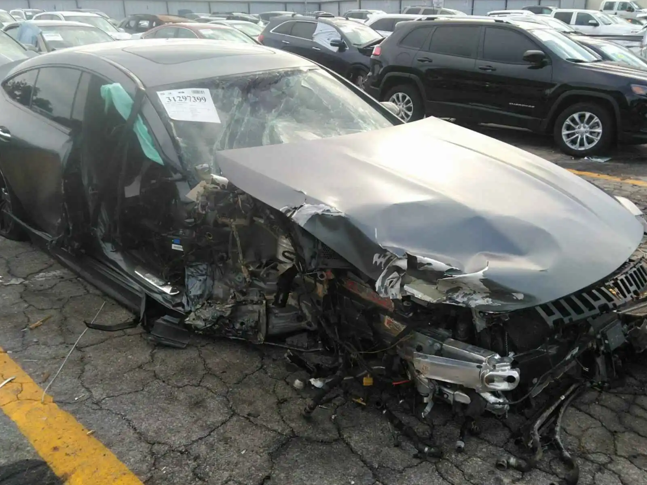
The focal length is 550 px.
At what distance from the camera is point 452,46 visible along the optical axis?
8450 mm

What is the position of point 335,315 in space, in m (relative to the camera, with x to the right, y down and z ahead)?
(0.06, 0.36, 2.71)

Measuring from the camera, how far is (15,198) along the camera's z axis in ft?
13.4

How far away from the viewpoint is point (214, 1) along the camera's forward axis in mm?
41853

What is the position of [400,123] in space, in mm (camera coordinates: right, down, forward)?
(544, -839, 3938)

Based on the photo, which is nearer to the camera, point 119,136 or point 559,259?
point 559,259

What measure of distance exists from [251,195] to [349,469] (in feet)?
4.26

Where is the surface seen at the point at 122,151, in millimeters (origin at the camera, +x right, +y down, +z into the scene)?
(-1161, -525, 3172)

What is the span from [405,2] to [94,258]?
1500 inches

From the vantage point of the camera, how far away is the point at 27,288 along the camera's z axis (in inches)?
150

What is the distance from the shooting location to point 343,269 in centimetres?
263

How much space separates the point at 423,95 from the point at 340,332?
22.2 ft

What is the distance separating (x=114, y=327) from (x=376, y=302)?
167cm

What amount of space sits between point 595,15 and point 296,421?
839 inches

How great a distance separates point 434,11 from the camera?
2229 cm

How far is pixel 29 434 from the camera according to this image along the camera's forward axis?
249cm

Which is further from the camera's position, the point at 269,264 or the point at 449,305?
the point at 269,264

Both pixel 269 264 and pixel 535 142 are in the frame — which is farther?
pixel 535 142

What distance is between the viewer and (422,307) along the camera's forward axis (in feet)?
7.92

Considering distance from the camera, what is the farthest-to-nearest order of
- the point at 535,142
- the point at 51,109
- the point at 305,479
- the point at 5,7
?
the point at 5,7 → the point at 535,142 → the point at 51,109 → the point at 305,479

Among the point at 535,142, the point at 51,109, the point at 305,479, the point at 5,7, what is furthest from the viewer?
the point at 5,7

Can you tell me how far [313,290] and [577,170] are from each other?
17.9ft

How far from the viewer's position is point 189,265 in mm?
3040
